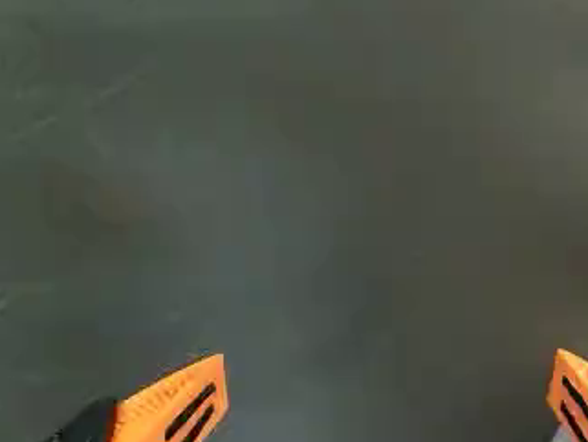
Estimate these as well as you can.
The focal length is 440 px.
1. The point at (x=154, y=105) is how far from the camera in inches? Format: JSON
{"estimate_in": 7.6}
2. Is the separation between the point at (x=541, y=243) and the camera under 20 in? Format: JSON
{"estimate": true}
3. The point at (x=345, y=4) — depth in inches? Format: JSON
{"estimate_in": 7.8}
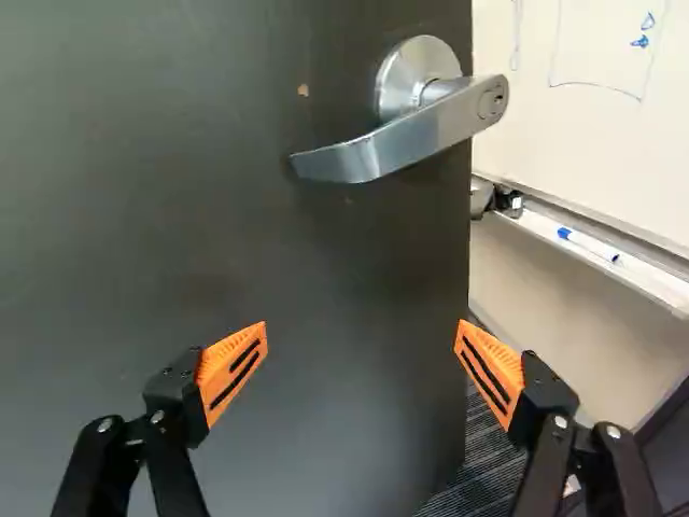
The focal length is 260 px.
4. The point at (x=628, y=269) is how far from the camera in inches? Format: JSON
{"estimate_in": 17.3}
5. Is the separation between the point at (x=83, y=447) and the camera under 8 in? Format: JSON
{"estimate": true}
6. The point at (x=593, y=27) — depth in inches? Format: JSON
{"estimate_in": 15.8}
